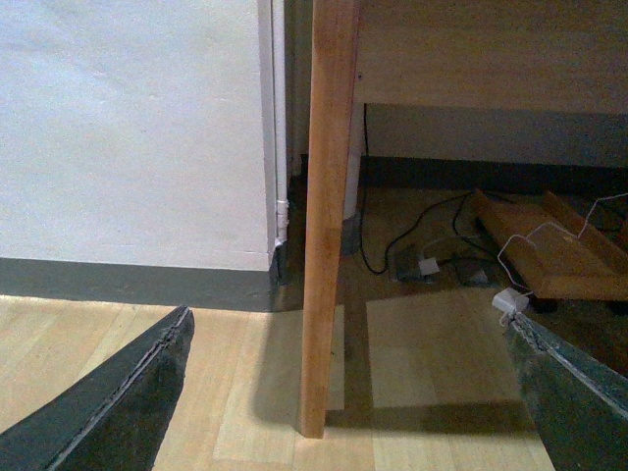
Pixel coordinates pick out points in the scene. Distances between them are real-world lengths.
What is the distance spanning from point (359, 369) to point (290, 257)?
0.404m

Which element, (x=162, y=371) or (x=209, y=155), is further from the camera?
(x=209, y=155)

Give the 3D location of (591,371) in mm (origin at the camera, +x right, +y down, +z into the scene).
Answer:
(55, 26, 77)

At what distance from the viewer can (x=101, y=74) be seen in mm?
604

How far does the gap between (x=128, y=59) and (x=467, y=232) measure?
1.020 meters

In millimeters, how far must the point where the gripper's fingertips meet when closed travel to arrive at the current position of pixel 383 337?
762

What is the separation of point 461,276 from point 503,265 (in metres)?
0.127

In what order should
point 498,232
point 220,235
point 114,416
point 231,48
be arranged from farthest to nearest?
point 498,232 > point 220,235 > point 231,48 > point 114,416

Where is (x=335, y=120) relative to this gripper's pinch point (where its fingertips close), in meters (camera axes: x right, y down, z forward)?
(0.010, -0.125, 0.235)

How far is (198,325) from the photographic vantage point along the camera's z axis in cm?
84.6

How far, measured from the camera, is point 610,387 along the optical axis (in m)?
0.073

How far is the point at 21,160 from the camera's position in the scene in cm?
67.6

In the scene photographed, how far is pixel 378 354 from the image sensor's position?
78.3 centimetres

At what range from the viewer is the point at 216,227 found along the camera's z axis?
748 millimetres

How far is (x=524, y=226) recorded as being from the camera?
109.3 cm

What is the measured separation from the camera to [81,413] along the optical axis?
0.212 ft

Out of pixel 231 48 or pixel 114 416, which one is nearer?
pixel 114 416

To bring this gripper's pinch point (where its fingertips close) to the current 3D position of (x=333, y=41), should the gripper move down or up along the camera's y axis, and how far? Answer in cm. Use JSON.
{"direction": "up", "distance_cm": 17.9}

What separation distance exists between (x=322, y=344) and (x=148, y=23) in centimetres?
52.0

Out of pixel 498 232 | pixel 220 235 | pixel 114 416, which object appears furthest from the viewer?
pixel 498 232

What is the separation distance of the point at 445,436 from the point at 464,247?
63.8cm

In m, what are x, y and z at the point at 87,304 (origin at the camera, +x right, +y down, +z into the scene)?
(-0.499, 0.140, 0.859)

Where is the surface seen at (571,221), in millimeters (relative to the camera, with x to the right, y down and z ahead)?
(718, -55, 1081)

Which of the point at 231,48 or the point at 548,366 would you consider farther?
the point at 231,48

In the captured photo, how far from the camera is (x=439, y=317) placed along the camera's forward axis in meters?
0.891

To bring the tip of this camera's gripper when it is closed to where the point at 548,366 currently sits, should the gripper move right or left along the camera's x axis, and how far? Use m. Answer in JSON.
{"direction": "right", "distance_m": 0.042}

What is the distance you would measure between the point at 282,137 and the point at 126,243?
0.370 m
